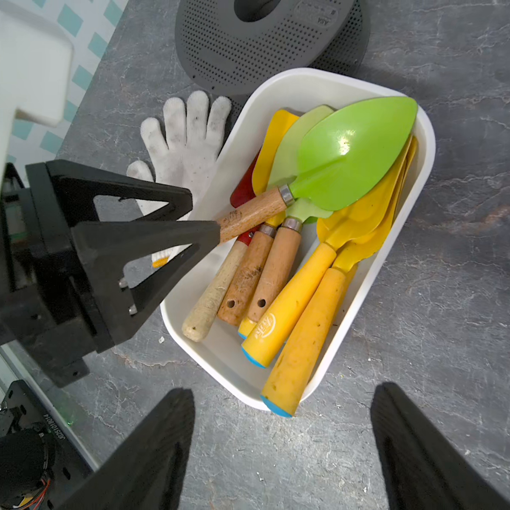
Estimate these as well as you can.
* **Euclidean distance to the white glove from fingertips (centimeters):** 32.8
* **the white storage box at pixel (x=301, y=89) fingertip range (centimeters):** 24.2
